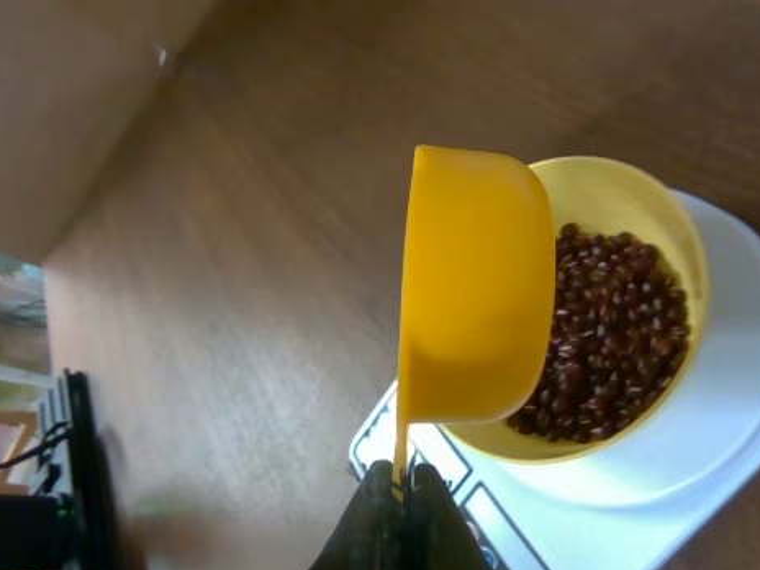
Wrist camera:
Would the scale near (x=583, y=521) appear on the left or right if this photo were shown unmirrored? Right
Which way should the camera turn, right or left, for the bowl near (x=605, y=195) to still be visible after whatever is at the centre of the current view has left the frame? Right
